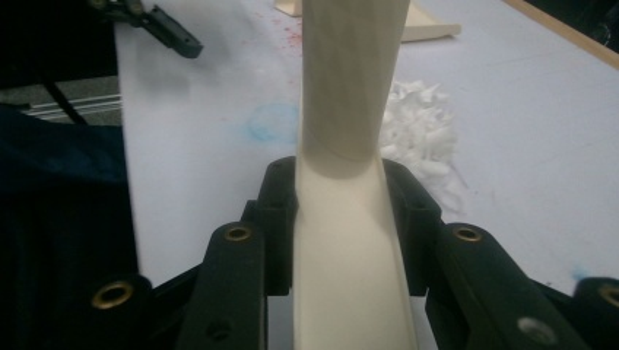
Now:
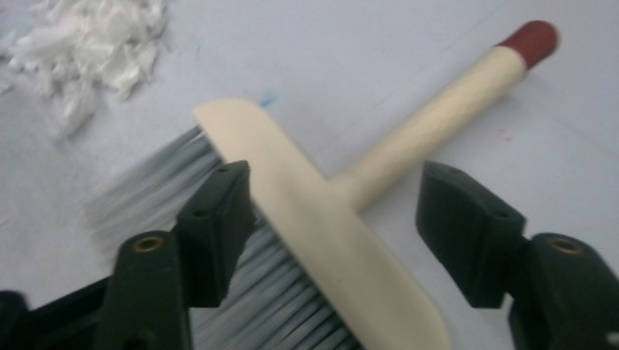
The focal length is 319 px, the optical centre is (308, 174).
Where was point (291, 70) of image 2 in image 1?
[594, 247]
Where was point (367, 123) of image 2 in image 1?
out of view
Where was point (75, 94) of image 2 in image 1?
hidden
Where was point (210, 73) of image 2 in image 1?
[512, 224]
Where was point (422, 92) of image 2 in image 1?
out of view
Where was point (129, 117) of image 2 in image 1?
hidden
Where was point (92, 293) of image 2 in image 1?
on the gripper
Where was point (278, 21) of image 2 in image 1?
[562, 188]
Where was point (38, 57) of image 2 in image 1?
hidden
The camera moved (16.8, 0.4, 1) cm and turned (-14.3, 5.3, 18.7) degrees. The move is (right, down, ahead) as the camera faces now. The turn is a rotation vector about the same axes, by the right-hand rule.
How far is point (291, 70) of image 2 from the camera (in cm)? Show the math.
Same point in image 1: (594, 247)
Lens distortion: small
Corrected for the turn = (594, 247) rotated by (14.3, -5.3, -18.7) degrees = (543, 81)
Shift in x = 543 - 291 = 252 px
Pixels from centre = 543 - 308 = 235 px
Depth = (focal length * move right - pixels from centre * move ahead) / shift = (319 * 16.8 - 235 * 1) / 252 = (5359.2 - 235) / 252 = 5124.2 / 252 = 20.3 cm
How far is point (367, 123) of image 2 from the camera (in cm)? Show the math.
Same point in image 1: out of view, so can't triangulate
Depth: about 18.4 cm
